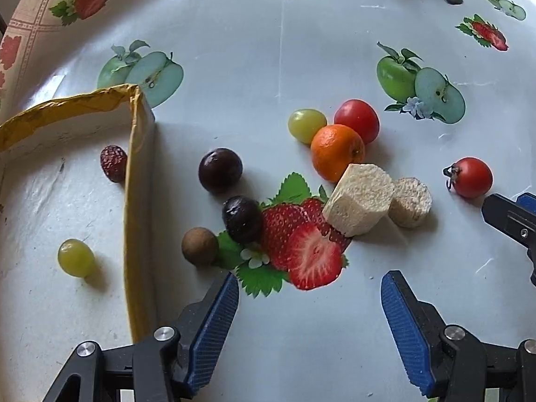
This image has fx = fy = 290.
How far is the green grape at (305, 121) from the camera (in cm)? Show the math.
Physical span ≈ 2.3 cm
Opposite edges: (294, 136), (316, 110)
Apparent span = √((316 − 294)² + (136 − 110)²) = 34 px
Depth = focal length × physical span ÷ apparent span = 290 × 2.3 ÷ 34 = 19.6 cm
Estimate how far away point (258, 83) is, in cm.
20.9
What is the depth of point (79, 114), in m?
0.16
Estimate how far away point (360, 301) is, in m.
0.16
